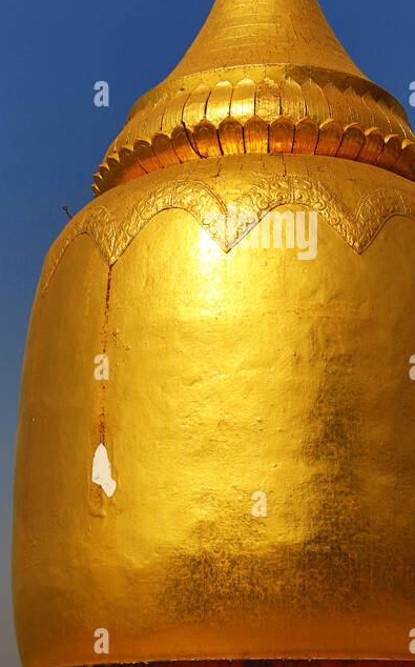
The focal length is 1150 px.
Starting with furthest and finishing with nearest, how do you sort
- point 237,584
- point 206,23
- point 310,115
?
point 206,23
point 310,115
point 237,584

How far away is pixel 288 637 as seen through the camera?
34.8ft

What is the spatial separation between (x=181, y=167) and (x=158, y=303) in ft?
6.01

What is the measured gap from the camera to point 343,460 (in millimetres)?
11034

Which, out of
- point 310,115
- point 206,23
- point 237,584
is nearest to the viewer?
point 237,584

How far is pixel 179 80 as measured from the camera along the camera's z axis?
45.3 feet

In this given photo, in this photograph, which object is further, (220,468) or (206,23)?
(206,23)

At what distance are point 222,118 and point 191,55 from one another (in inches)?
77.4

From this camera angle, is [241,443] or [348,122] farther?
[348,122]

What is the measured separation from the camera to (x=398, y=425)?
1130 centimetres

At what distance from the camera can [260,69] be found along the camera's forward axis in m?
13.4

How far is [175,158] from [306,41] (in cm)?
251

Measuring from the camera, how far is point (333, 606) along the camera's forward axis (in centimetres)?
1065

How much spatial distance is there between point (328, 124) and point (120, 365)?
3.62 meters

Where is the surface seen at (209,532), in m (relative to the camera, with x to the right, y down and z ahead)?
(0.02, 1.86, 10.88)

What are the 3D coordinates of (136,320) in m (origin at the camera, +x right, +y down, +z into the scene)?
(-0.73, -0.14, 11.83)

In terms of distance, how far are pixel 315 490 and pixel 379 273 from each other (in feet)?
7.82

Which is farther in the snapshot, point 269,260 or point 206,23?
point 206,23

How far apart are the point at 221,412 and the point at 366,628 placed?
2.41 metres

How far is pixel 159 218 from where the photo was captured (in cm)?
1218

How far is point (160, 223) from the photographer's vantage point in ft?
39.8

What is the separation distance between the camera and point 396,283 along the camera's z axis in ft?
38.6

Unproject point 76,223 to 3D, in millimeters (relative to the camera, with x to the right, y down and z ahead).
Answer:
(-1529, -1284, 13454)
